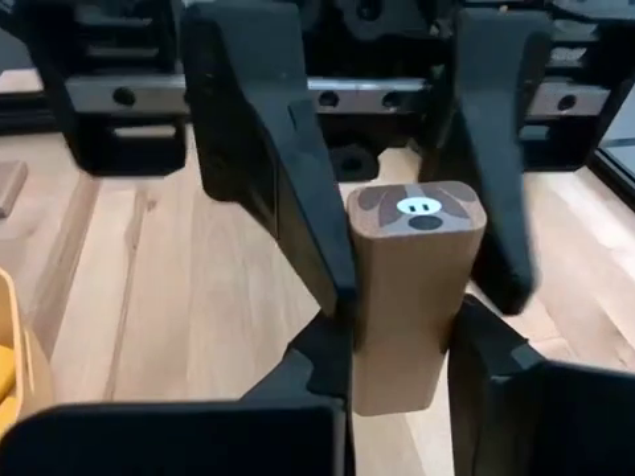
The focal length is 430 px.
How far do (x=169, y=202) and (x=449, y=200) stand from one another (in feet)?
1.277

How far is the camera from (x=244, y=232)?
40.1 centimetres

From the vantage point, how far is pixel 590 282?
359 mm

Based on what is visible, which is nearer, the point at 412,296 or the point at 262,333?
the point at 412,296

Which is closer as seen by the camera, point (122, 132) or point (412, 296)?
point (412, 296)

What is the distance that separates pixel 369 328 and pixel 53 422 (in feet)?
0.216

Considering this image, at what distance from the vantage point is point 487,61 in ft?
0.366

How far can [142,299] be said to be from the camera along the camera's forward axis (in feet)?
1.129

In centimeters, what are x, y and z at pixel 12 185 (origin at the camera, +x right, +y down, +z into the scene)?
(-30.2, -5.2, 43.5)

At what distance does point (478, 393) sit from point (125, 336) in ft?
0.995

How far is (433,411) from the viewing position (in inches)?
10.98

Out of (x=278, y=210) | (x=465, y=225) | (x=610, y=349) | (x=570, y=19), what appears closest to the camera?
(x=465, y=225)

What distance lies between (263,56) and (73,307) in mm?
310

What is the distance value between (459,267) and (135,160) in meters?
0.118

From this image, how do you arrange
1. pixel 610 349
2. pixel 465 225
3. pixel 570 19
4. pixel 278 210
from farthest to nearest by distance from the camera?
pixel 610 349 → pixel 570 19 → pixel 278 210 → pixel 465 225

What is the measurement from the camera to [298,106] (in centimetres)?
10.1

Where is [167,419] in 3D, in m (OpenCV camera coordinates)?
(-0.012, 0.015, 0.034)

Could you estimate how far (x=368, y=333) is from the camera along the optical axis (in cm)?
9.3

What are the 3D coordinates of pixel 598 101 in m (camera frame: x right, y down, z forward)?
(0.096, -0.047, 0.142)

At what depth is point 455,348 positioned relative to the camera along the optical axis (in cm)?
9.3

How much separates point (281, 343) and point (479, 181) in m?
0.249

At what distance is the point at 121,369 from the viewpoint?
11.85 inches

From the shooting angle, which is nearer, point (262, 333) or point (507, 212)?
point (507, 212)
